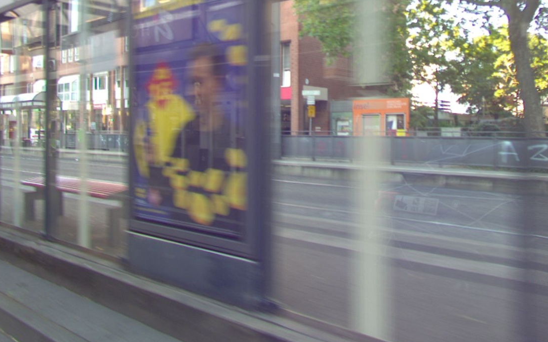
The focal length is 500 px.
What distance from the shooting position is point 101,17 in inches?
266

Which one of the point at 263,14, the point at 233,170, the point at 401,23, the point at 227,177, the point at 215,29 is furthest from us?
the point at 233,170

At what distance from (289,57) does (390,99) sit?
2.30 ft

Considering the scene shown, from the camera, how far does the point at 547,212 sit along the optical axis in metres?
7.90

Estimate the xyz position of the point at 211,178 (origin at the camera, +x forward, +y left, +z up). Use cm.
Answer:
(1369, 170, -17)

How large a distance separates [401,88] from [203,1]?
57.3 inches

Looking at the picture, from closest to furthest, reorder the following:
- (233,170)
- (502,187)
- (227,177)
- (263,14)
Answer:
(263,14), (502,187), (227,177), (233,170)

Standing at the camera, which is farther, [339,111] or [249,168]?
[249,168]

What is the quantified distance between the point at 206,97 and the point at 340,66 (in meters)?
1.05

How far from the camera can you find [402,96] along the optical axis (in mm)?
2228

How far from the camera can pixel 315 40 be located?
2485 mm

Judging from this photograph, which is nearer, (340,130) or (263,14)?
(340,130)

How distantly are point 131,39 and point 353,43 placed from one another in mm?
1867

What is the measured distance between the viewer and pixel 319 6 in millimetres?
2392

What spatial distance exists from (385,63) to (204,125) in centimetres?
126

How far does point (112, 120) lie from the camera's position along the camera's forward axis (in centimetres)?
4109

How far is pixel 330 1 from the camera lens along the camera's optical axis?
91.3 inches

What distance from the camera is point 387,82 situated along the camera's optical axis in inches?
89.6

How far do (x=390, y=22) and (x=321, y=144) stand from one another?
26.8 inches

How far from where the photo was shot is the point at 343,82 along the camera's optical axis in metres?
2.38

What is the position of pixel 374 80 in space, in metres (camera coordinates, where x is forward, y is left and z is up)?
(2.29, -0.47, 0.41)

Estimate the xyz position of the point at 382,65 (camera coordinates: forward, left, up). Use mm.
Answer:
(2284, -509, 479)

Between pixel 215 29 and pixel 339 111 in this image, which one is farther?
pixel 215 29
